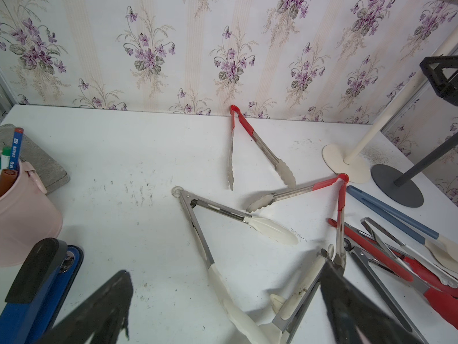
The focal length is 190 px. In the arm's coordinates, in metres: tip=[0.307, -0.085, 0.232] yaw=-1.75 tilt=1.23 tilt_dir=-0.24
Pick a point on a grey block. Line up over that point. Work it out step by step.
Grey block: at (41, 166)
Spot straight below the gripper: (195, 332)
Offset right in the picture: about -0.281 m
Offset up in the picture: about 0.195 m
Picture right, in the arm's axes = (cos(yaw), sin(yaw)) = (cos(-1.75), sin(-1.75)) = (-0.178, -0.984)
Picture up, in the arm's axes = (-sin(yaw), cos(yaw)) = (0.984, -0.178)
Move = offset right * picture right + offset up * picture up = -0.281 * (-0.178, -0.984) + 0.195 * (0.984, -0.178) = (0.242, 0.242) m
Goal = tip + move = (0.307, -0.085) + (0.242, 0.242) = (0.549, 0.157) m
Length of the move = sqrt(0.242^2 + 0.242^2) = 0.342 m
Lined up before moving (within 0.02 m)? 0.342 >= 0.02, so no
